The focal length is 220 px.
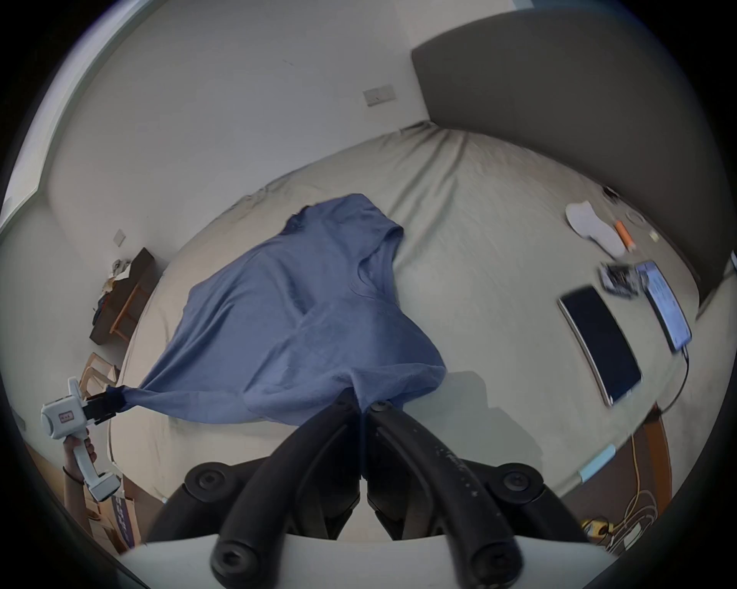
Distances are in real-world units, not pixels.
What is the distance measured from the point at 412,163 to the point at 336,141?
731 mm

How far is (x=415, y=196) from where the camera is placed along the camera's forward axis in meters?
0.460

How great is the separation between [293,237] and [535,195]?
549 mm

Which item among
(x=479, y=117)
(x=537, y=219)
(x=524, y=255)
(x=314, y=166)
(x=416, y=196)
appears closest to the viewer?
(x=524, y=255)

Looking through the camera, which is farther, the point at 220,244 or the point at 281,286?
the point at 220,244

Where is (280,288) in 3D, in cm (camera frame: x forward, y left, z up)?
(35.1, 14.9, 1.1)

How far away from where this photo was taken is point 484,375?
20.0cm

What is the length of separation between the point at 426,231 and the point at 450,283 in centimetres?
13.0

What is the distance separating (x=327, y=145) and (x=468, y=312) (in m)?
1.262

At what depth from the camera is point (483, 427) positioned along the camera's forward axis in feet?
0.550

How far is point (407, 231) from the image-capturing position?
390 millimetres

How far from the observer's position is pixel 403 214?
0.428m

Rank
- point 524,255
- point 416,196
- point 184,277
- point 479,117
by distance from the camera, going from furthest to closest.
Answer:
point 184,277
point 479,117
point 416,196
point 524,255

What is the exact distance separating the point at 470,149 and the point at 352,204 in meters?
0.468

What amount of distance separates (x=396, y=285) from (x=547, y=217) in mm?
317

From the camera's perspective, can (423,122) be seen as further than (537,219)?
Yes

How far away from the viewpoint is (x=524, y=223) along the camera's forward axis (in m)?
0.307

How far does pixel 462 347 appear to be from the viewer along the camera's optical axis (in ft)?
0.752

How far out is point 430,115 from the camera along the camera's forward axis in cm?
95.9

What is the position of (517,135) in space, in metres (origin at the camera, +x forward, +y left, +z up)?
(0.487, -0.500, 0.539)

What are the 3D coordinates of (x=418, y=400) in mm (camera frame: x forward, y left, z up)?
(209, -53, -112)

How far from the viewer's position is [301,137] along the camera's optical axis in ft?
3.272

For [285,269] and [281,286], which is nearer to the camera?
[281,286]
